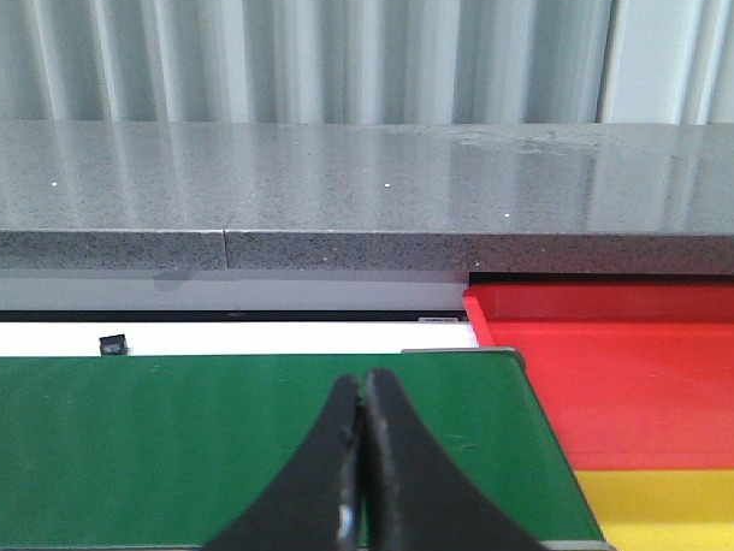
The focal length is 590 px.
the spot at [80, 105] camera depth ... 110.9 cm.
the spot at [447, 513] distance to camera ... 7.1 cm.
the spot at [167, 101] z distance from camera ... 108.3 cm.
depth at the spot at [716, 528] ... 33.8 cm.
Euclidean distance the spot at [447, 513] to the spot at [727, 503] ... 34.7 cm.
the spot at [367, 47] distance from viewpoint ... 103.4 cm.
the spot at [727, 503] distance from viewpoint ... 34.1 cm.
